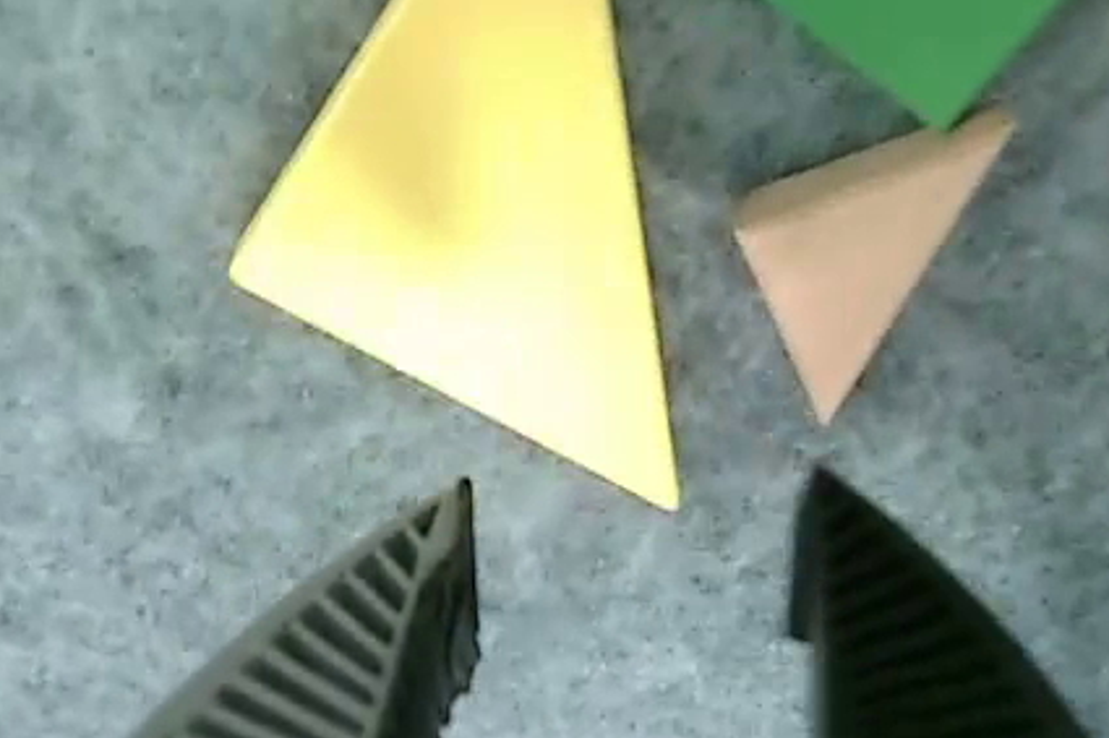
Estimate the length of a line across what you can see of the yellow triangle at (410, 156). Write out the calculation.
Actual size ≈ 4.1 cm
Opposite edges: (279, 175), (628, 125)
Size in the image = √((628 − 279)² + (175 − 125)²) = 353 px
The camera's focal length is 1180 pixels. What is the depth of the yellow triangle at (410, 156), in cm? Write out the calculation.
Distance = focal length × actual size / size in the image = 1180 × 4.1 / 353 = 13.7 cm
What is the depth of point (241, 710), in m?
0.092
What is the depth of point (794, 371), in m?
0.165
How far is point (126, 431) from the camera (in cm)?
15.7
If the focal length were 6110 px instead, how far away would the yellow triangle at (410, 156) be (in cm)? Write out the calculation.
Distance = focal length × actual size / size in the image = 6110 × 4.1 / 353 = 71.0 cm
